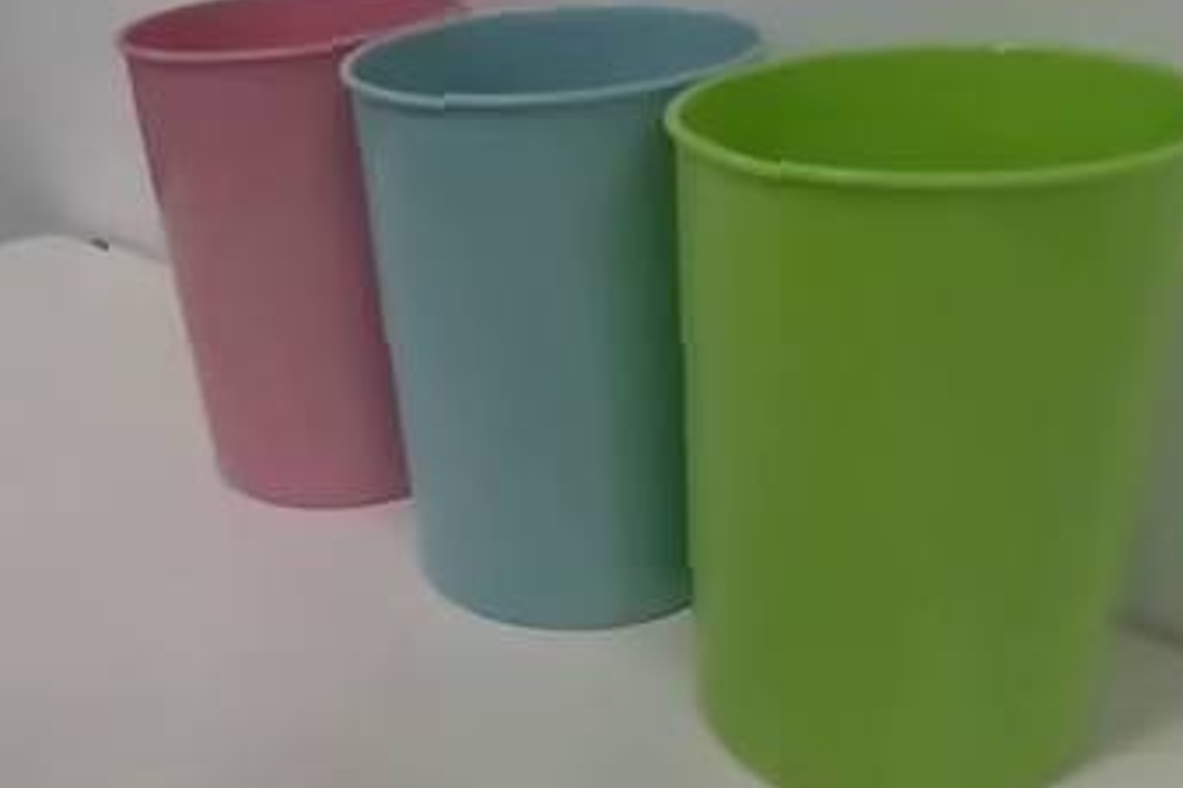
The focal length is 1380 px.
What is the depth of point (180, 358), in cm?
87.4
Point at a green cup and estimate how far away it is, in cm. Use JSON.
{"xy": [922, 362], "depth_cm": 38.2}
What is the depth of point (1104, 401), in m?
0.392
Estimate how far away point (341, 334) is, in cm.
63.5
